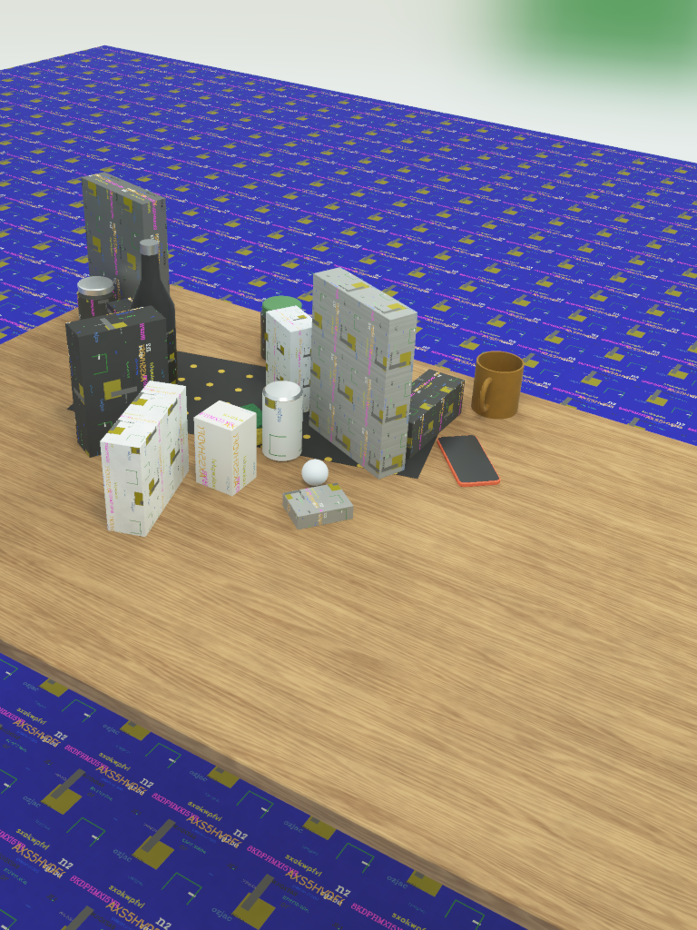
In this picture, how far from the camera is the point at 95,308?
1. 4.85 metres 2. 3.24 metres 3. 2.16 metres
3
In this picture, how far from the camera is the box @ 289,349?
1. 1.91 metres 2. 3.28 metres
1
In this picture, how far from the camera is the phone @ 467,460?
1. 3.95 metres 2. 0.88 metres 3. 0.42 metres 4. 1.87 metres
4
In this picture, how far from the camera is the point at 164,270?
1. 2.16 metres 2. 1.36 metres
1
